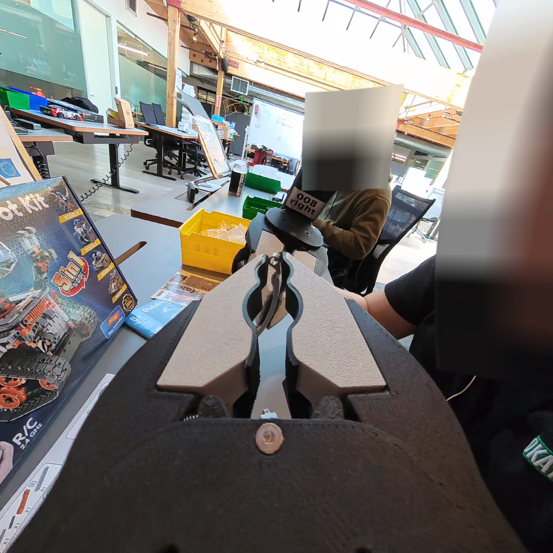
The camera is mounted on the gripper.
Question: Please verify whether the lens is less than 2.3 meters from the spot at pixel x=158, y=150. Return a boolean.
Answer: false

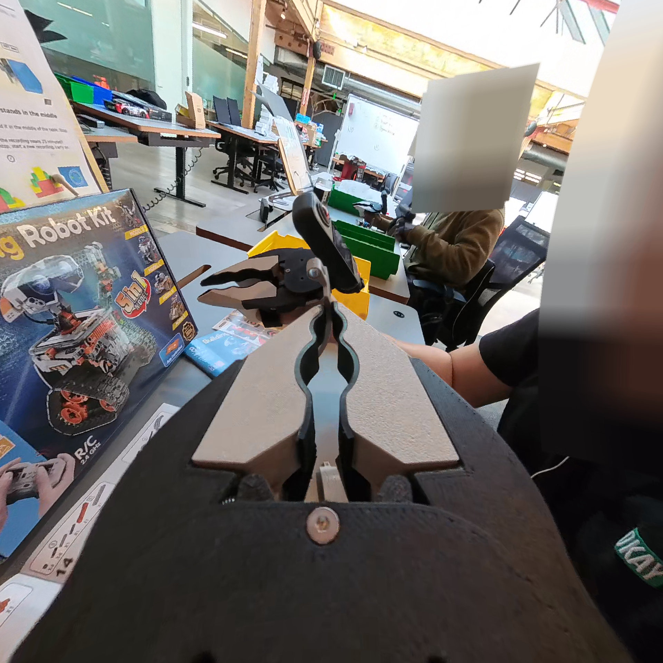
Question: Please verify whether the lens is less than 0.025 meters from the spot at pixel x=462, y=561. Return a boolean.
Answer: false

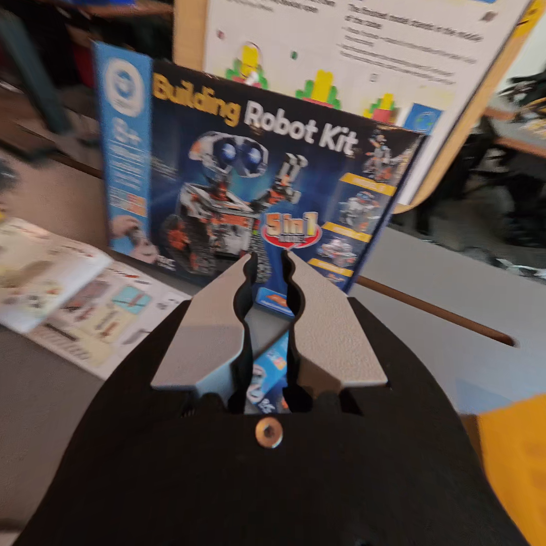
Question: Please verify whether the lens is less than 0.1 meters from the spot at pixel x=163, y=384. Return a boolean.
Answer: true

